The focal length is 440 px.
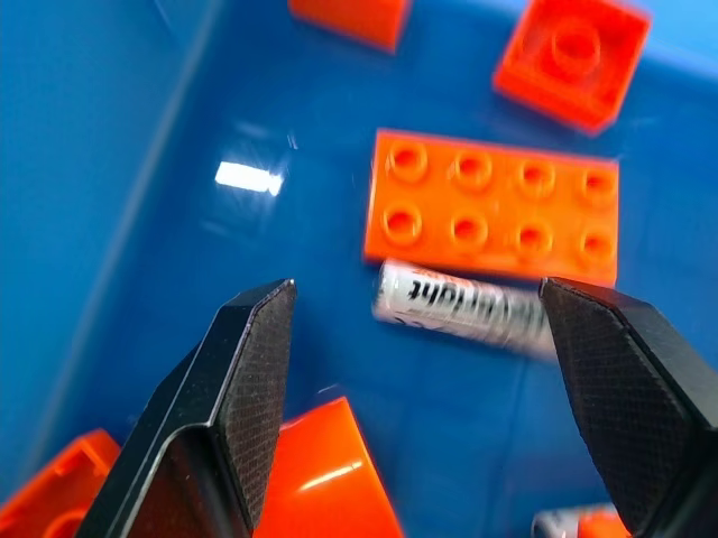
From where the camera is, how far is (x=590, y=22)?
0.111m

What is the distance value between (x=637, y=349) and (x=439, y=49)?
0.091 m

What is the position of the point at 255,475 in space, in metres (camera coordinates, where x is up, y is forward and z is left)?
(-0.033, 0.070, 0.016)

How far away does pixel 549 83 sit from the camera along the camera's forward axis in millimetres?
109

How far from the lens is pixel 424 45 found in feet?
0.390

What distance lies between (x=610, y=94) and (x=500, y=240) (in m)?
0.050

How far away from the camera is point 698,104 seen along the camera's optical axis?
0.408ft

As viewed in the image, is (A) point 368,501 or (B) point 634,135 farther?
(B) point 634,135

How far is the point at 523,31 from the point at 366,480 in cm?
11.2

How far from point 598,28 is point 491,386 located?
3.72 inches

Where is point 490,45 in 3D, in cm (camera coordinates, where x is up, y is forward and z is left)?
(6.1, 12.0, -3.8)

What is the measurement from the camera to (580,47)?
0.112m

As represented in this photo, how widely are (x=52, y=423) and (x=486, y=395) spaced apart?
0.099m

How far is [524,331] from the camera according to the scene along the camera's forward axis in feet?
0.343

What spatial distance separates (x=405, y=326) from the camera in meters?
0.108

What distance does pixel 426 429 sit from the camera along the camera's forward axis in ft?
0.340

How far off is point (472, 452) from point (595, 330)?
0.146ft

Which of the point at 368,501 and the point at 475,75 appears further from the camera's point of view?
the point at 475,75

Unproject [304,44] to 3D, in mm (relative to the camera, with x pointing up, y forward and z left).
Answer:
(60, 118, 13)

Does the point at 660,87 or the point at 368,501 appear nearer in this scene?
the point at 368,501

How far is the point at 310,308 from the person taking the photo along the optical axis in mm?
107
